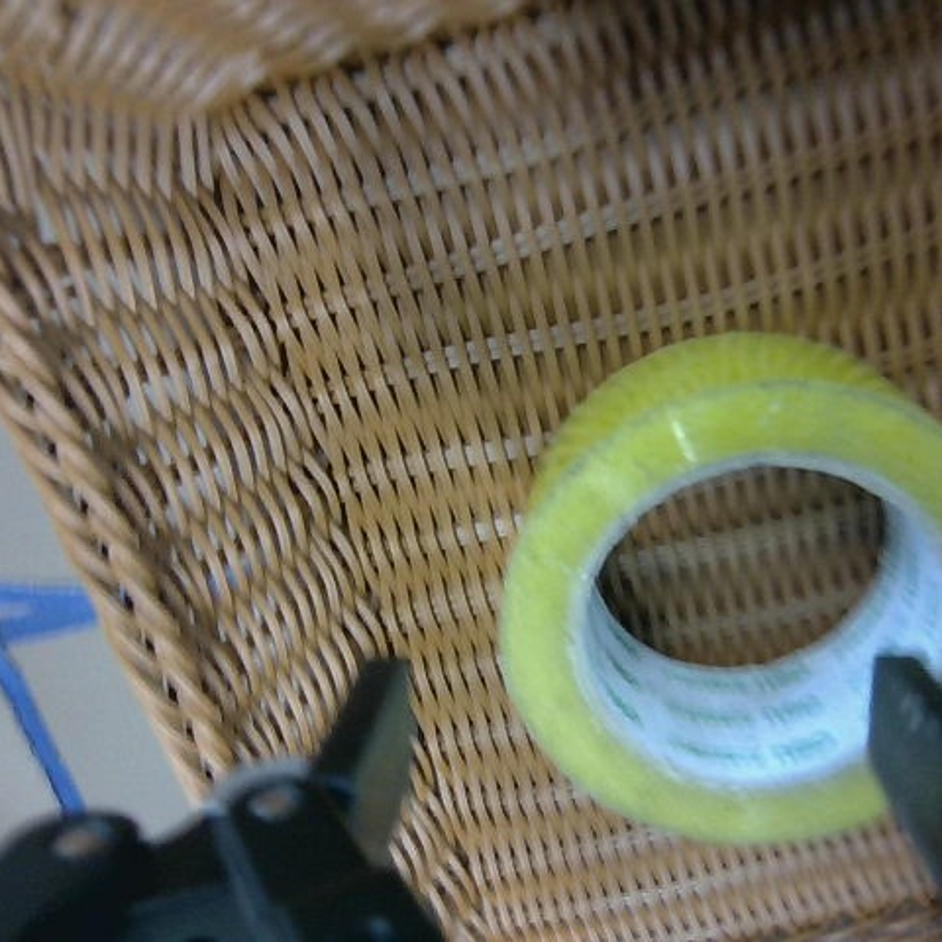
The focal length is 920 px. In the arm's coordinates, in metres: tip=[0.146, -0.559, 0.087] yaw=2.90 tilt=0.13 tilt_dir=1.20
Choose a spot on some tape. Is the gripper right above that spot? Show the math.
Tape: at (713, 754)
Where the gripper would land: (631, 508)
Error right in the image: about 0.019 m
Error up in the image: about -0.047 m
Image right, in the arm's axes = (cos(yaw), sin(yaw)) = (cos(2.90), sin(2.90)) = (-0.971, 0.239)
Image up, in the arm's axes = (-sin(yaw), cos(yaw)) = (-0.239, -0.971)
Move = error right * image right + error up * image up = 0.019 * (-0.971, 0.239) + (-0.047) * (-0.239, -0.971) = (-0.007, 0.050) m
Target = tip + move = (0.146, -0.559) + (-0.007, 0.050) = (0.139, -0.509) m
Length of the move = sqrt((-0.007)^2 + 0.050^2) = 0.050 m
Lined up (within 0.02 m)? 0.050 >= 0.02, so no
